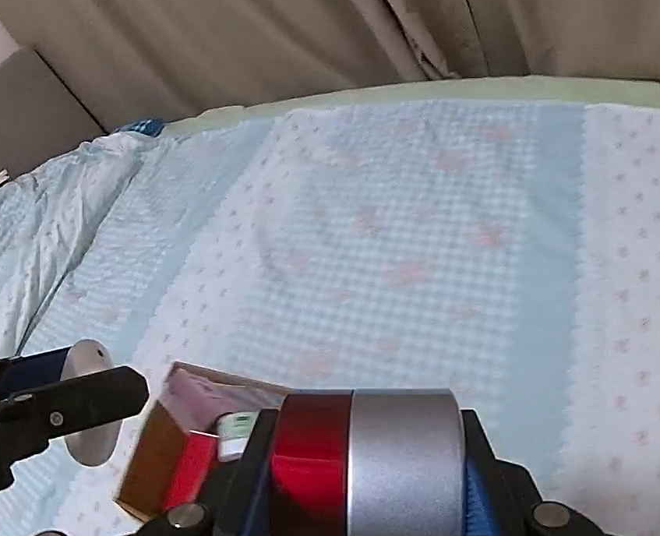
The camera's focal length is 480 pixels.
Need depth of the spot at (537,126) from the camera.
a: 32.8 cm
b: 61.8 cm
b
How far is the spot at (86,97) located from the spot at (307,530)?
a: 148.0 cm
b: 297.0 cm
a
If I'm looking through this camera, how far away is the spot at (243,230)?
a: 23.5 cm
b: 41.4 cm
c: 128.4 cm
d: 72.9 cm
d
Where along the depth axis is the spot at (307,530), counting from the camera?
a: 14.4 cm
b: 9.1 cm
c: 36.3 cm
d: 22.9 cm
b
